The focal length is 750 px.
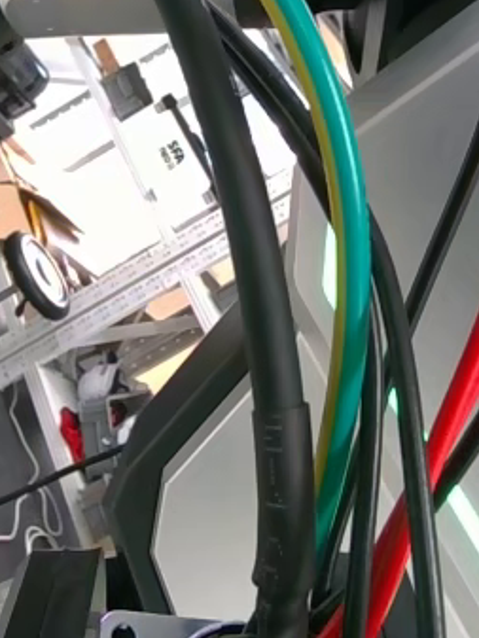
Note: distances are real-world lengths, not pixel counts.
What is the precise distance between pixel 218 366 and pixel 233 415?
0.019 metres

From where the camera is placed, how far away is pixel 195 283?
2.462 meters

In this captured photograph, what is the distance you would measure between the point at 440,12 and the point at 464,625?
223mm

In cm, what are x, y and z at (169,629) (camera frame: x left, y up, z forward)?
(0.9, -3.9, 9.8)

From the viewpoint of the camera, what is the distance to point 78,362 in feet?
8.196

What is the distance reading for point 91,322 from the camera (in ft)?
7.976

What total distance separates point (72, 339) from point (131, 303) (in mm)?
222

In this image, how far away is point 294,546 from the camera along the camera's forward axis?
0.259ft

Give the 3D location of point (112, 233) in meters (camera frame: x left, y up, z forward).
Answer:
(0.506, 0.343, 2.941)

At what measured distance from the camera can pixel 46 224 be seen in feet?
9.312

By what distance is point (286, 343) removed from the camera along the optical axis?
7.7 centimetres

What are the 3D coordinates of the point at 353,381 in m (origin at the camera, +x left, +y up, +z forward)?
(-0.013, -0.007, 0.084)

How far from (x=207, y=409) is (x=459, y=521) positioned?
10.2 cm

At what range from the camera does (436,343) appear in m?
0.198

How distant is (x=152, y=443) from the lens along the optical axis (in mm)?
273

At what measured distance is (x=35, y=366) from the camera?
7.984 feet

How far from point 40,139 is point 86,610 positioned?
326.6cm
